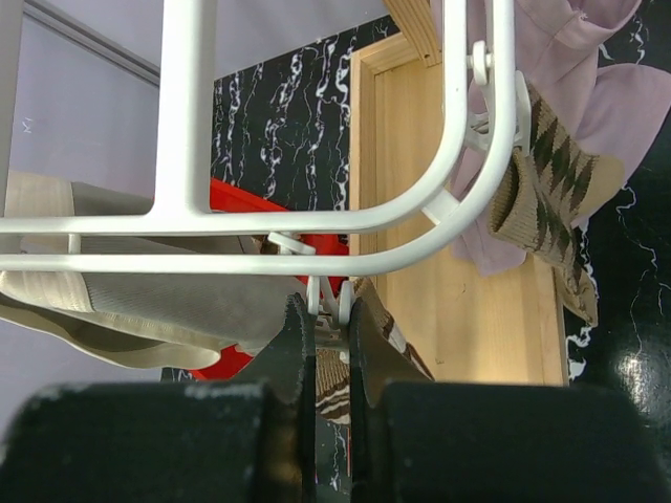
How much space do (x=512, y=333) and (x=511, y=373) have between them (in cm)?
4.3

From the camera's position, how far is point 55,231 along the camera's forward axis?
0.429 feet

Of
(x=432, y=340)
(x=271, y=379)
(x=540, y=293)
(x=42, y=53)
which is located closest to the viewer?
(x=271, y=379)

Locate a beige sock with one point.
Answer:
(126, 304)

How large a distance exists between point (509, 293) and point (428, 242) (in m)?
0.394

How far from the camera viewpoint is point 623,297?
16.01 inches

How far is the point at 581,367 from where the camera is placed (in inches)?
16.38

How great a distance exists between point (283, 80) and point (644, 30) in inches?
21.01

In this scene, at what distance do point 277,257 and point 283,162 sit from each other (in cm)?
61.8

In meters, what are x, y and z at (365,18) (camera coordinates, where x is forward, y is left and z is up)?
(0.651, -0.041, 0.380)

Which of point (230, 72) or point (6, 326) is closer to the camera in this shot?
point (6, 326)

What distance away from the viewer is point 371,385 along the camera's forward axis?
0.075 m

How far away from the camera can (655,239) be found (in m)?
0.400

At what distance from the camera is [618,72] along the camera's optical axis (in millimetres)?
426

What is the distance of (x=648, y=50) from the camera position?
43.0 cm

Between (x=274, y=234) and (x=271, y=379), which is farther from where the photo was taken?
(x=274, y=234)

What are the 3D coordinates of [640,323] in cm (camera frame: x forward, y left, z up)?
(39.6, -29.3, -6.6)

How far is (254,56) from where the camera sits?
776 millimetres
